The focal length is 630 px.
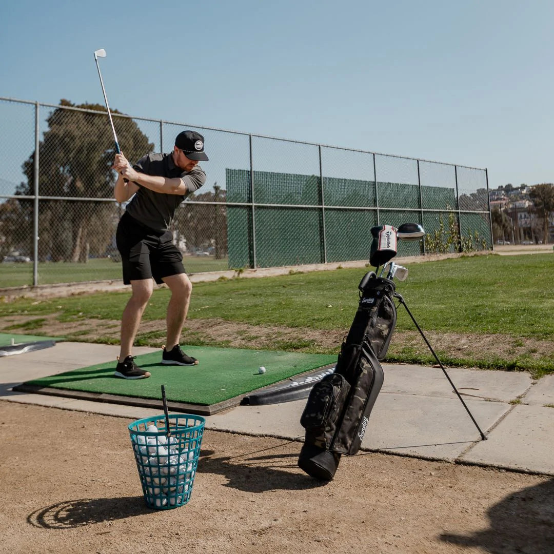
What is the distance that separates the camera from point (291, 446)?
12.7 ft

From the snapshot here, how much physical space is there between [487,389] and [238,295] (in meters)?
7.16

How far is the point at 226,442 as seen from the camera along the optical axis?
402 centimetres

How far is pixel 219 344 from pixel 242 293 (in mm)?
4509

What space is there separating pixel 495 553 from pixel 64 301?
11254 mm

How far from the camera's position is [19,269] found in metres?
13.0

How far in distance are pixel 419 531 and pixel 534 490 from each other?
72cm

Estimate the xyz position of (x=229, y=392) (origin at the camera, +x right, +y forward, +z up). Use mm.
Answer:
(-386, 5047, -930)

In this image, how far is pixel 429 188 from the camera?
24.3m

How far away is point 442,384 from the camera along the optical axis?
508 centimetres

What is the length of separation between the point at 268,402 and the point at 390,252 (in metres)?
1.81

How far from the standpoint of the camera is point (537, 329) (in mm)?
6359

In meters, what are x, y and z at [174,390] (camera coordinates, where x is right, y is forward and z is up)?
(-0.85, 5.20, -0.94)

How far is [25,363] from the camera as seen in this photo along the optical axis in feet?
23.2

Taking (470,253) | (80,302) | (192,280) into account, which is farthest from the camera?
(470,253)

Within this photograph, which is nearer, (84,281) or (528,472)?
(528,472)

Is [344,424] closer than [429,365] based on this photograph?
Yes

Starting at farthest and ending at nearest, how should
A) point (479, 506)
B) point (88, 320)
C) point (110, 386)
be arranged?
point (88, 320)
point (110, 386)
point (479, 506)

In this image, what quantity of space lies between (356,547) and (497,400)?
2367mm

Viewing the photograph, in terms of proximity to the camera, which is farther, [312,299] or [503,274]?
[503,274]

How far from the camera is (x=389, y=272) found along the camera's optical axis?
3676 mm

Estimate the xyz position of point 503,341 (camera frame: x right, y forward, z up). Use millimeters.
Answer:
(2206, 6113, -632)

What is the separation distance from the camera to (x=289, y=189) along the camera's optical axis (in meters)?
18.3
